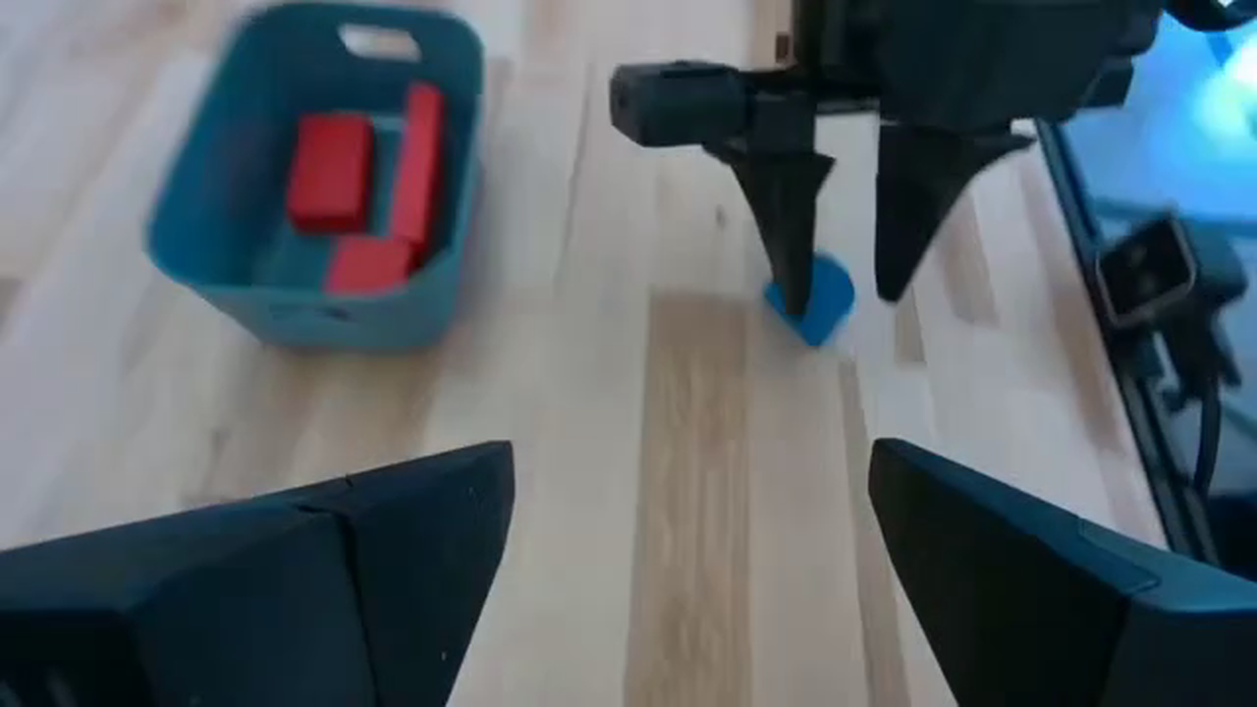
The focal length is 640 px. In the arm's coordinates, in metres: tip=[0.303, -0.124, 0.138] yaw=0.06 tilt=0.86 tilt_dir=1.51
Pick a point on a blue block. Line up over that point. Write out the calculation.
Blue block: at (831, 301)
Where the gripper would land: (607, 601)
Offset right in the image: about 0.094 m
Offset up in the image: about 0.123 m
Image right, in the arm's axes = (cos(yaw), sin(yaw)) = (cos(0.06), sin(0.06)) = (0.998, 0.060)
Image up, in the arm's axes = (-sin(yaw), cos(yaw)) = (-0.060, 0.998)
Move = offset right * image right + offset up * image up = 0.094 * (0.998, 0.060) + 0.123 * (-0.060, 0.998) = (0.086, 0.128) m
New position = tip + move = (0.303, -0.124) + (0.086, 0.128) = (0.389, 0.004) m
Distance to move = sqrt(0.086^2 + 0.128^2) = 0.154 m
Lined up to begin with (within 0.02 m)? 0.154 >= 0.02, so no
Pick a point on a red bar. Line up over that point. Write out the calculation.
Red bar: at (328, 177)
Where the gripper would land: (607, 601)
Offset right in the image: about -0.135 m
Offset up in the image: about 0.177 m
Image right, in the arm's axes = (cos(yaw), sin(yaw)) = (cos(0.06), sin(0.06)) = (0.998, 0.060)
Image up, in the arm's axes = (-sin(yaw), cos(yaw)) = (-0.060, 0.998)
Move = offset right * image right + offset up * image up = -0.135 * (0.998, 0.060) + 0.177 * (-0.060, 0.998) = (-0.145, 0.169) m
New position = tip + move = (0.303, -0.124) + (-0.145, 0.169) = (0.158, 0.045) m
Distance to move = sqrt((-0.145)^2 + 0.169^2) = 0.223 m
Lined up to begin with (within 0.02 m)? 0.223 >= 0.02, so no
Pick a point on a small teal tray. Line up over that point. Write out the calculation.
Small teal tray: at (228, 248)
Where the gripper would land: (607, 601)
Offset right in the image: about -0.163 m
Offset up in the image: about 0.131 m
Image right, in the arm's axes = (cos(yaw), sin(yaw)) = (cos(0.06), sin(0.06)) = (0.998, 0.060)
Image up, in the arm's axes = (-sin(yaw), cos(yaw)) = (-0.060, 0.998)
Move = offset right * image right + offset up * image up = -0.163 * (0.998, 0.060) + 0.131 * (-0.060, 0.998) = (-0.171, 0.121) m
New position = tip + move = (0.303, -0.124) + (-0.171, 0.121) = (0.132, -0.003) m
Distance to move = sqrt((-0.171)^2 + 0.121^2) = 0.209 m
Lined up to begin with (within 0.02 m)? 0.209 >= 0.02, so no
